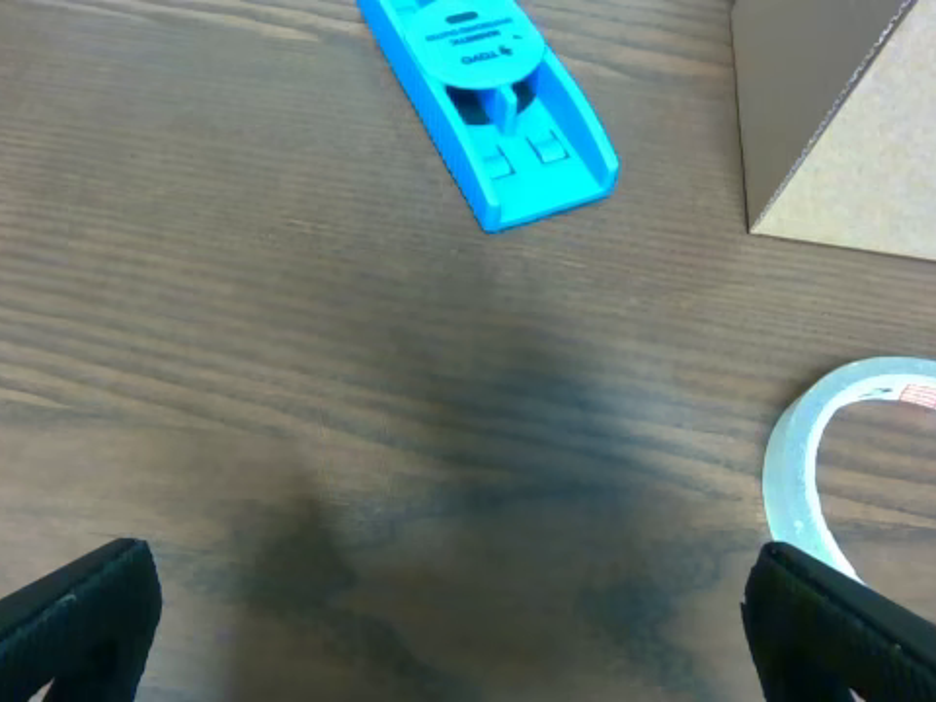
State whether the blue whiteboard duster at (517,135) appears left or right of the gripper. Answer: right
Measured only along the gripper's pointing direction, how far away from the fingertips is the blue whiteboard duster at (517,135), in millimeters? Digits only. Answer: 178
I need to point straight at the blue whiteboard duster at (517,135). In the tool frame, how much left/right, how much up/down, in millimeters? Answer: right by 27 and up by 41
